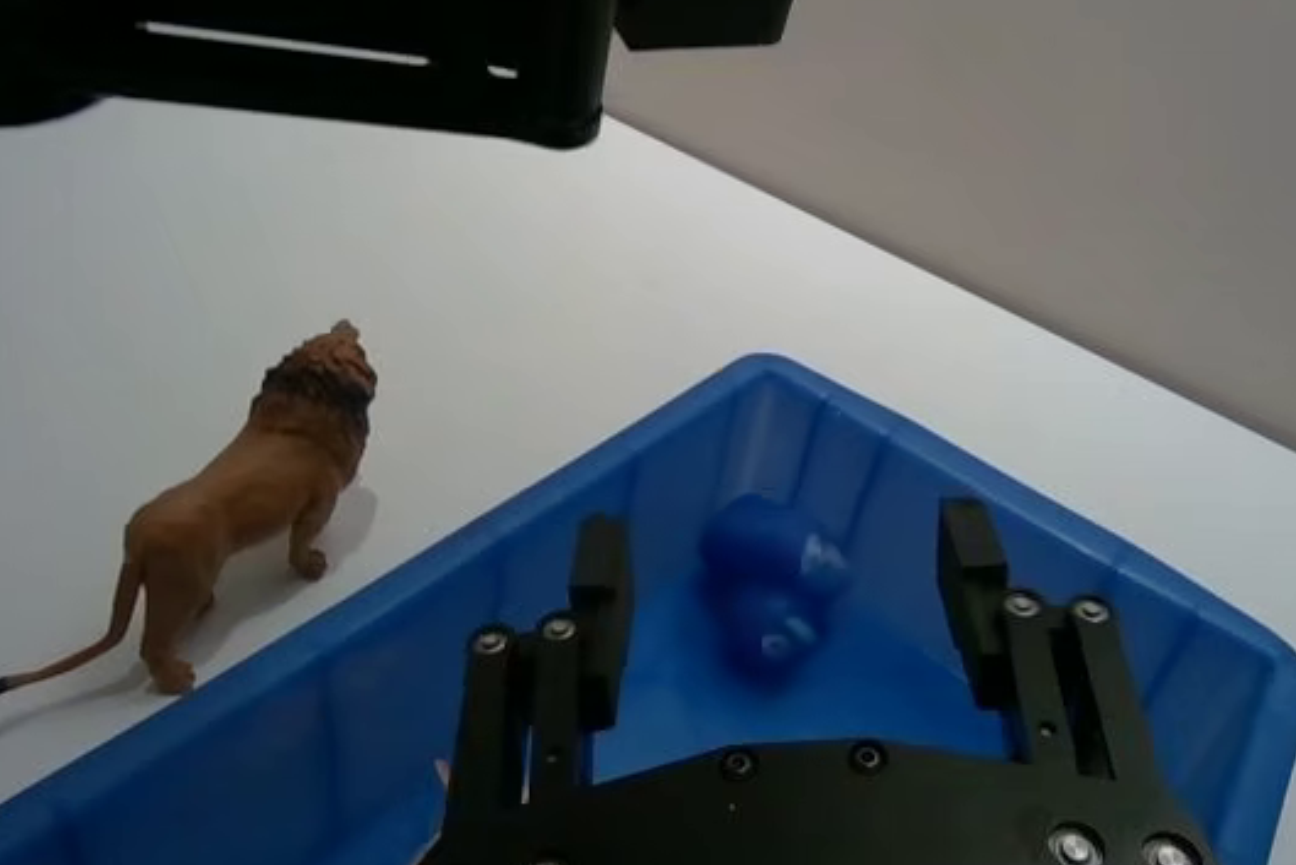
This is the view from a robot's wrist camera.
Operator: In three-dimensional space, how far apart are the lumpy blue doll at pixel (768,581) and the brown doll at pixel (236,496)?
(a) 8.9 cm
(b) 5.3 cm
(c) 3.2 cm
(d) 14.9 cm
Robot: (d)
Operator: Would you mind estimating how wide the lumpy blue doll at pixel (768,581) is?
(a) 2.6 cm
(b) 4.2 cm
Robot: (b)
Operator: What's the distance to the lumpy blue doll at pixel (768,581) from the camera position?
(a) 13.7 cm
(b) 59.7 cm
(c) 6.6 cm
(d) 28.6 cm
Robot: (d)
